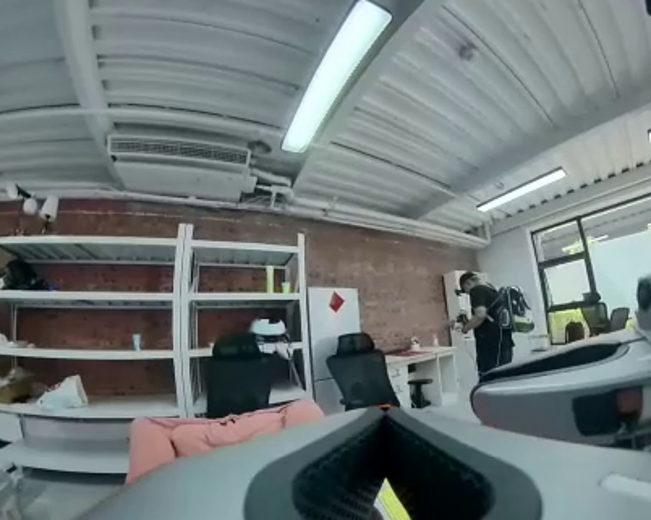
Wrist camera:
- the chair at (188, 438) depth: 2.1 ft
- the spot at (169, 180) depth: 7.4 ft
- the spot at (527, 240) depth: 11.3 ft
